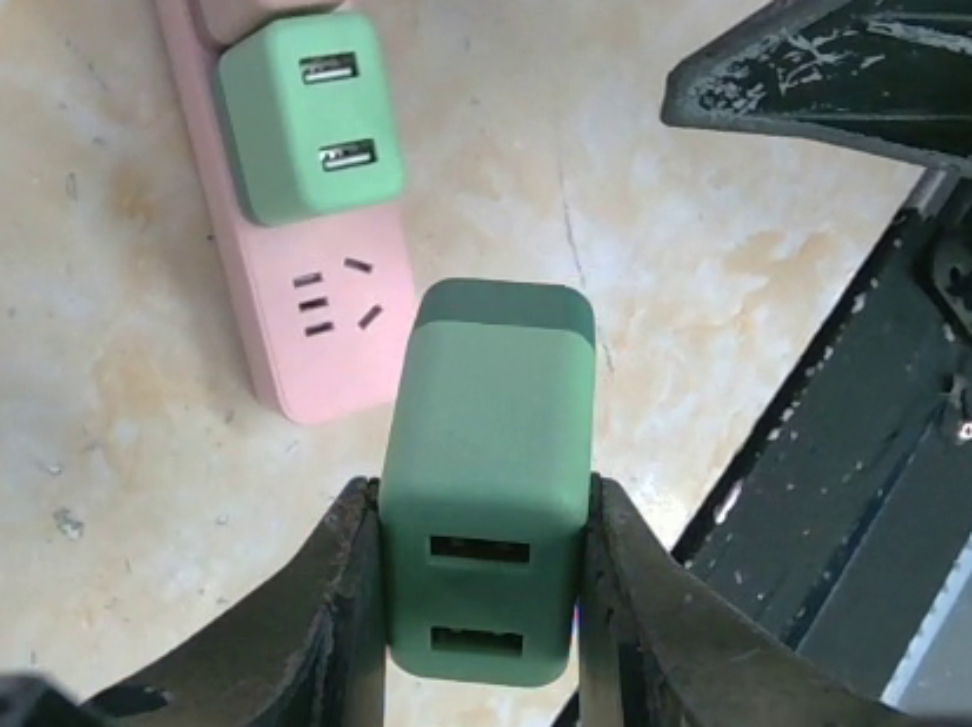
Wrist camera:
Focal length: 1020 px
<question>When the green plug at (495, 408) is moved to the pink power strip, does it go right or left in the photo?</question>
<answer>left</answer>
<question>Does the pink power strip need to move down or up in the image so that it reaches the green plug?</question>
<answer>down</answer>
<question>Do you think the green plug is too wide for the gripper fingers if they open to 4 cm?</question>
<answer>No</answer>
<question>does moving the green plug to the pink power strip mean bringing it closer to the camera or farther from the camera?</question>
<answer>farther</answer>
